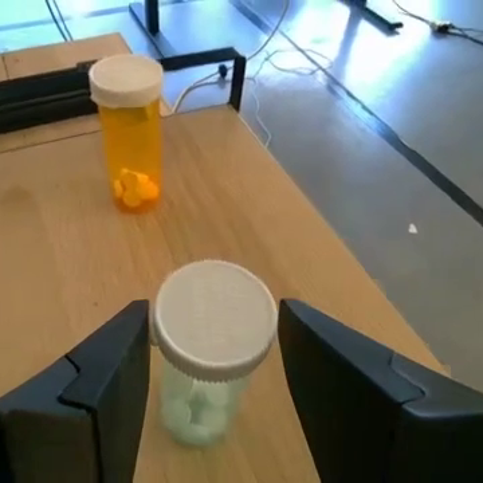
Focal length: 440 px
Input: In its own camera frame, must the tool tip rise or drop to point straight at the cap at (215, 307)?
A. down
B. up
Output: B
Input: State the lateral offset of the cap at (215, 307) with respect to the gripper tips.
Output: Left: 0.3 cm
